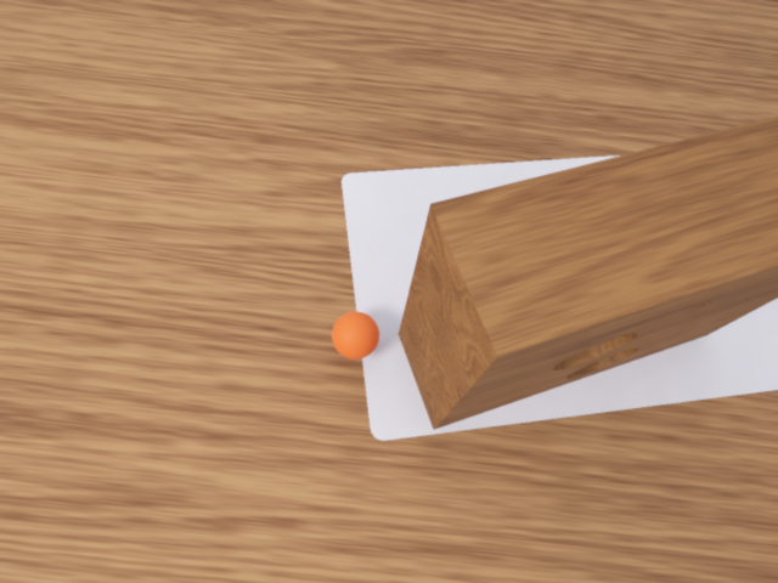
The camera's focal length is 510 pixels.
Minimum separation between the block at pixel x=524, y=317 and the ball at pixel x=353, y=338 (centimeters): 1.5
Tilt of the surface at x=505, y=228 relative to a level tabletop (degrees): 0
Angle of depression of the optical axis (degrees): 65
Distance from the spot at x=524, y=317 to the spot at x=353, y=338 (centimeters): 14.9
